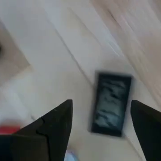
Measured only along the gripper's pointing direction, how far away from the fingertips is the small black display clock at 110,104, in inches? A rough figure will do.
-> 1 inch
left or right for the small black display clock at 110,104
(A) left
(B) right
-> B
